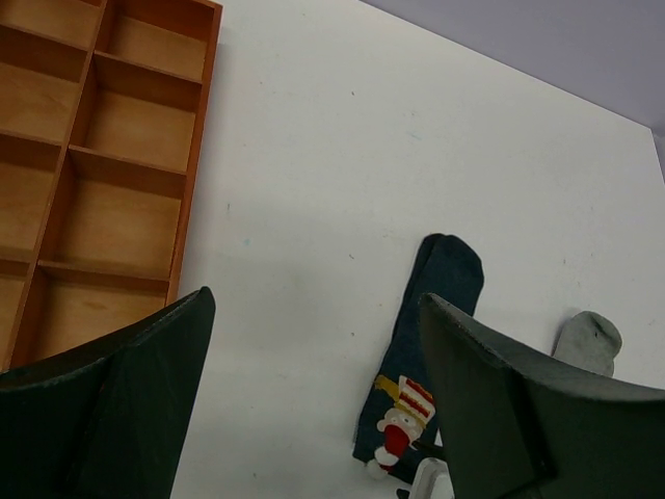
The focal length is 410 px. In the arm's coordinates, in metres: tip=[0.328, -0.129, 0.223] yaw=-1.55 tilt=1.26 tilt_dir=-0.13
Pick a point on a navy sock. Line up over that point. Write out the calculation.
Navy sock: at (398, 411)
Spot straight below the gripper: (213, 352)
Offset right in the image ≈ 0.168 m
Offset up in the image ≈ -0.045 m
Image right, in the arm's axes = (cos(yaw), sin(yaw)) = (cos(-1.55), sin(-1.55)) = (0.021, -1.000)
Image up, in the arm's axes = (-sin(yaw), cos(yaw)) = (1.000, 0.021)
Move = offset right × image right + offset up × image up = 0.168 × (0.021, -1.000) + (-0.045) × (1.000, 0.021) = (-0.041, -0.169) m
Goal = tip + move = (0.328, -0.129) + (-0.041, -0.169) = (0.287, -0.298) m
Distance to move = √((-0.041)² + (-0.169)²) = 0.174 m
Lined up to begin with (within 0.02 m)? 0.174 ≥ 0.02, so no
